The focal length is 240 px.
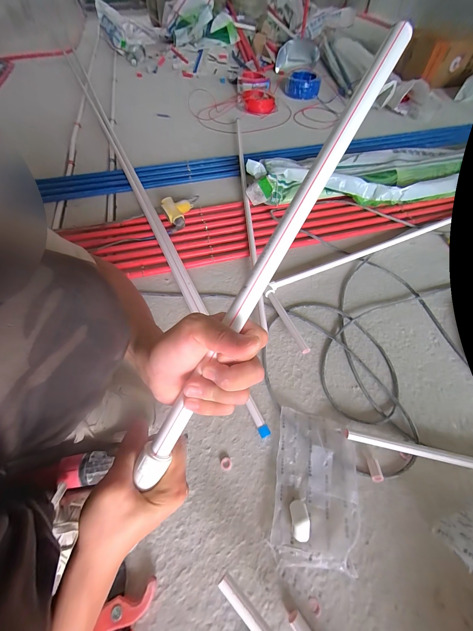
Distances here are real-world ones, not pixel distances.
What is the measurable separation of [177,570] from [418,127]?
2107 mm

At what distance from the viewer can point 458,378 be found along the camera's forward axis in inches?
22.46

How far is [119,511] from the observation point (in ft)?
0.665

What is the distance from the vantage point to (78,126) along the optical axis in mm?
1280

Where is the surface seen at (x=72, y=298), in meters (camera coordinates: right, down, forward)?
(-0.108, -0.011, 0.157)

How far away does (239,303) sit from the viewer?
0.726 ft

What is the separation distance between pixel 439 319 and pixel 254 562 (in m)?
0.713

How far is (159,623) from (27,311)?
541mm

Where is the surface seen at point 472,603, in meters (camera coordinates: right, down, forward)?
(0.377, 0.460, 0.380)

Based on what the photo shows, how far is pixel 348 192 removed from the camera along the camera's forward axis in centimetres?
82.0

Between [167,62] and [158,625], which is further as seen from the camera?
[167,62]

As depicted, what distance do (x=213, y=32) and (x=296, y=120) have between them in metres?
1.200

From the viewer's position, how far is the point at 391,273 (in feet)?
2.413

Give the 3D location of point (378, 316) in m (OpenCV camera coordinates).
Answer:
(0.392, 0.002, 0.657)

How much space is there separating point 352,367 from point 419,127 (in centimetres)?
161.1

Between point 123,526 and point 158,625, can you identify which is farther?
point 158,625

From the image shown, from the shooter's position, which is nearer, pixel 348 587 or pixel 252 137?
pixel 348 587

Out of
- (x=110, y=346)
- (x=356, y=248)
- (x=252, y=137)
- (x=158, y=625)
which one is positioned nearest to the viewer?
(x=110, y=346)

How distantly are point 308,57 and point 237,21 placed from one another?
69.2cm

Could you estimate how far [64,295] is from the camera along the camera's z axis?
154mm

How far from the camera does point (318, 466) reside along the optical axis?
1.562ft

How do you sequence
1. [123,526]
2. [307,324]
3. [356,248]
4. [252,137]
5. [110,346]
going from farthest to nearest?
1. [252,137]
2. [356,248]
3. [307,324]
4. [123,526]
5. [110,346]

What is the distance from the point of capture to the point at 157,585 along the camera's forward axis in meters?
0.394
